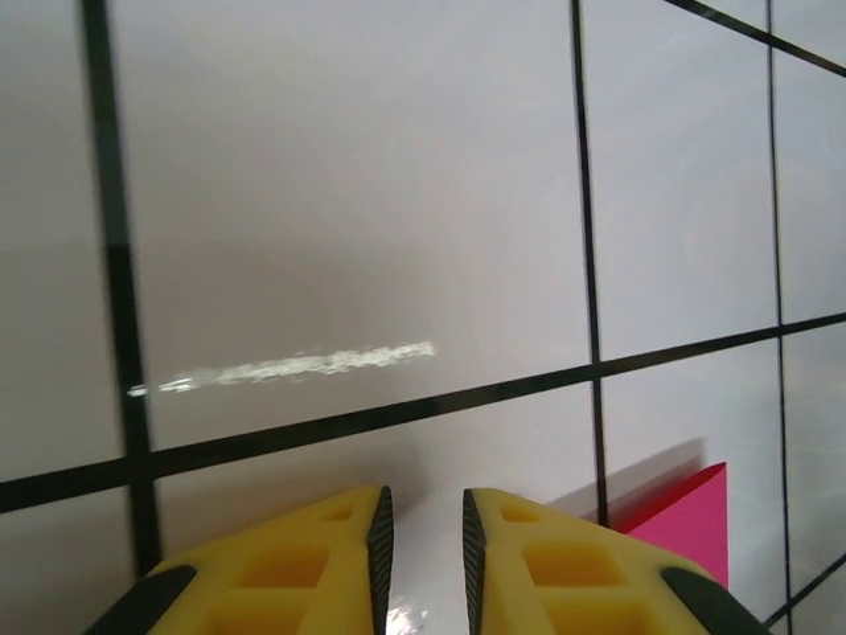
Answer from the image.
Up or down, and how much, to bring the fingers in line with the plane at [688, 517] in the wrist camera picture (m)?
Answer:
down: 0.038
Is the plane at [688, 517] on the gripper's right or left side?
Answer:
right
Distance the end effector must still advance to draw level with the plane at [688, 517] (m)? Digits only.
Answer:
0.034
